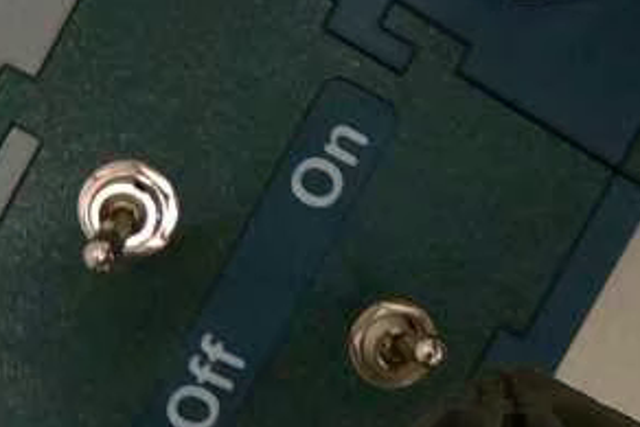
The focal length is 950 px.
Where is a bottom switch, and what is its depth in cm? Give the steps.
Location: (397, 349)
Edges: (351, 365), (433, 324)
Size in the image = √((433 − 351)² + (365 − 324)²) = 92 px
Physical size ≈ 1.7 cm
Depth = focal length × physical size ÷ size in the image = 950 × 1.7 ÷ 92 = 17.6 cm
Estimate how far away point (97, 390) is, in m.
0.169
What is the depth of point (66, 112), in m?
0.160
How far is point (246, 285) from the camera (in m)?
0.172
